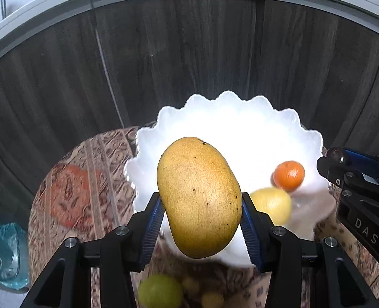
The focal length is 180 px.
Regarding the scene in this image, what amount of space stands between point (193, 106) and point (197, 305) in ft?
0.98

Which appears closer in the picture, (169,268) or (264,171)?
(169,268)

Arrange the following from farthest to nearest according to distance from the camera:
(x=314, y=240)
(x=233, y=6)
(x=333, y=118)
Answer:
(x=233, y=6) → (x=333, y=118) → (x=314, y=240)

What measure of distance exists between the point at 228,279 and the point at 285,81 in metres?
0.50

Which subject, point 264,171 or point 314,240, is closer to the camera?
point 314,240

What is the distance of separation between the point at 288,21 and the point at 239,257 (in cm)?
51.5

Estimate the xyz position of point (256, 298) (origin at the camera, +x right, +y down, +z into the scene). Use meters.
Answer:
(0.075, 0.171, 0.153)

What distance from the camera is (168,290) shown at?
142mm

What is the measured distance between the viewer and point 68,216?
23.4cm

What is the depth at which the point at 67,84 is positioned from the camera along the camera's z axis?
324mm

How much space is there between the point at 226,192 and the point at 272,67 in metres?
0.51

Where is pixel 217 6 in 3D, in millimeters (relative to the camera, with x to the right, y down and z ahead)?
(65, -380, 355)

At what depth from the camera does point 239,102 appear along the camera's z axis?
0.31 meters

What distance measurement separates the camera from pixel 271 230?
0.07 metres

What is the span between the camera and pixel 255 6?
381 millimetres

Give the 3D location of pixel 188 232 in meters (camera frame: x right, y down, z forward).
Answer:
(-0.001, 0.041, 0.089)

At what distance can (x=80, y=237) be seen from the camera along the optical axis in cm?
21.2

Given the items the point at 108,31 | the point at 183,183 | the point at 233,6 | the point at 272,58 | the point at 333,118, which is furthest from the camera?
the point at 272,58

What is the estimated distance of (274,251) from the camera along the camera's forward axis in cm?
6.3

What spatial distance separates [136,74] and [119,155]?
0.21 metres

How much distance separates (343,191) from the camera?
0.279 ft

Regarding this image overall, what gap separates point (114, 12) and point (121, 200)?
36.8 cm
